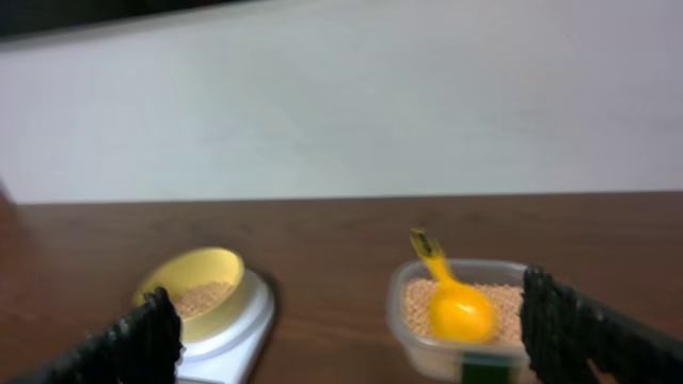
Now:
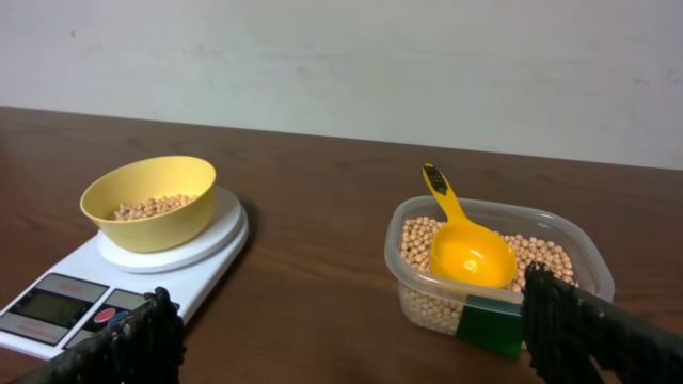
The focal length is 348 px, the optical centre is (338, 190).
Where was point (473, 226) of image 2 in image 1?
[460, 287]
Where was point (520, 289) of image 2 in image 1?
[504, 338]
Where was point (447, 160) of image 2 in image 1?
[437, 209]
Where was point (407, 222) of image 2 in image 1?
[406, 287]
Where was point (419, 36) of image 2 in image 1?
[397, 108]
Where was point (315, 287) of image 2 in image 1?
[338, 351]
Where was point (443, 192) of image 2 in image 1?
[432, 257]
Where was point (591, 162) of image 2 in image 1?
[565, 195]
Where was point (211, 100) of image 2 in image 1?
[221, 178]
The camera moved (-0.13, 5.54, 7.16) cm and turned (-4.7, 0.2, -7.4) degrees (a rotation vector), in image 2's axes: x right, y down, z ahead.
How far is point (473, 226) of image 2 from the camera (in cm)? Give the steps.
Match in image 1: (460, 287)
Lens distortion: small
Corrected for the turn = (460, 287) rotated by (4.7, -0.2, 7.4) degrees = (445, 271)
Shift in y = 271 - 226 = 45 px
Pixels from centre = 271 - 190 = 81 px
Depth = (focal length * move down - pixels from centre * move ahead) / shift = (348 * 5.54 - 81 * 7.16) / 45 = (1927.92 - 579.96) / 45 = 1347.96 / 45 = 30.0 cm
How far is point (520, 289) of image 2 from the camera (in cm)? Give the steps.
Match in image 1: (504, 338)
Lens distortion: small
Corrected for the turn = (504, 338) rotated by (4.7, -0.2, 7.4) degrees = (479, 324)
Shift in x = 479 - 520 = -41 px
Pixels from centre = 479 - 338 = 141 px
Depth = (focal length * move right - pixels from centre * move ahead) / shift = (348 * (-0.13) - 141 * 7.16) / (-41) = (-45.24 - 1009.56) / (-41) = -1054.8 / (-41) = 25.7 cm
